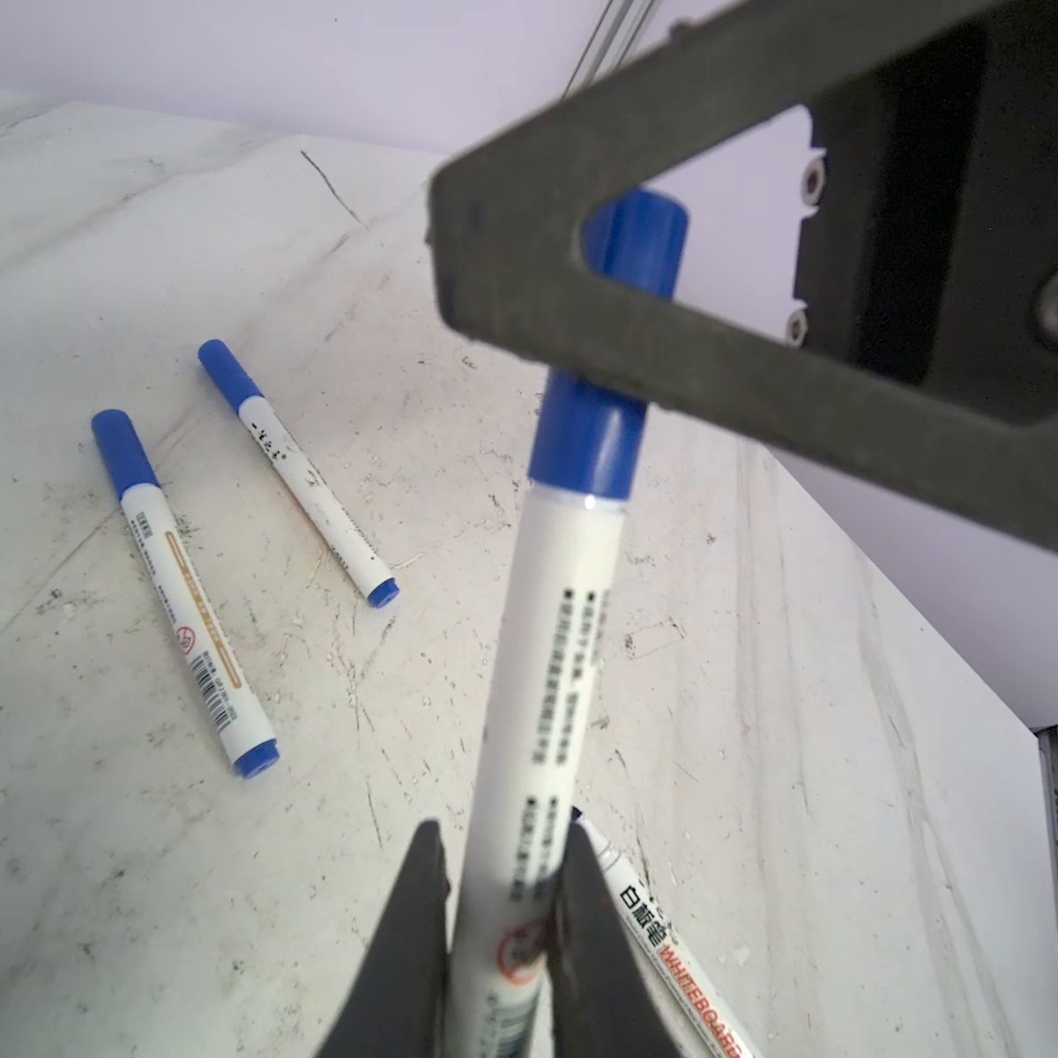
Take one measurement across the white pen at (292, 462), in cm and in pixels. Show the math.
Actual size ≈ 13.8 cm
Opposite edges: (208, 341), (389, 601)
Apparent size = sqrt((389 - 208)^2 + (601 - 341)^2) = 317 px
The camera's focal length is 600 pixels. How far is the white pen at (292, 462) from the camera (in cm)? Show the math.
Depth = focal length * actual size / apparent size = 600 * 13.8 / 317 = 26.1 cm
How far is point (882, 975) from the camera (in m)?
0.28
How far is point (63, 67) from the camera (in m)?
0.32
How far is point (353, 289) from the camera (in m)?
0.37
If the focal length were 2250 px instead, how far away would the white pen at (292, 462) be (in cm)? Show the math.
Depth = focal length * actual size / apparent size = 2250 * 13.8 / 317 = 97.9 cm
